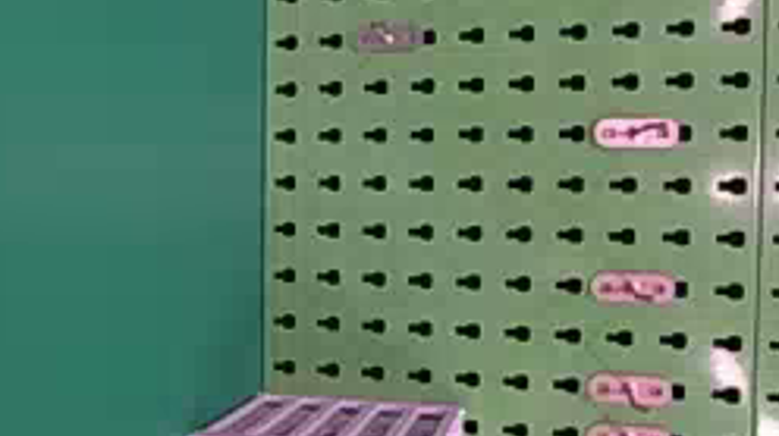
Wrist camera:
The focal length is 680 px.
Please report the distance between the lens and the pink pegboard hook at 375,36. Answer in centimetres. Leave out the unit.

70.5

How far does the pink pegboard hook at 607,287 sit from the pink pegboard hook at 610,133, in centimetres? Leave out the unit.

15.0

